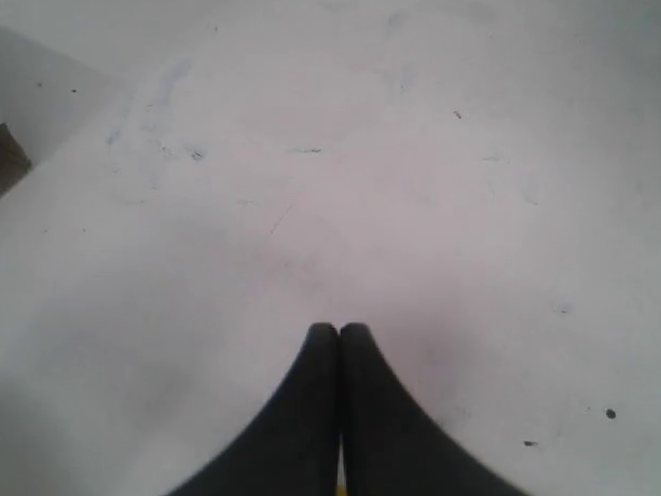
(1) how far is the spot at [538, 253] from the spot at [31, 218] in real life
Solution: ~28.3cm
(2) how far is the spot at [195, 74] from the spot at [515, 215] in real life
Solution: ~24.1cm
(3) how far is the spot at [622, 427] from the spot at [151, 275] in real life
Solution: ~23.6cm
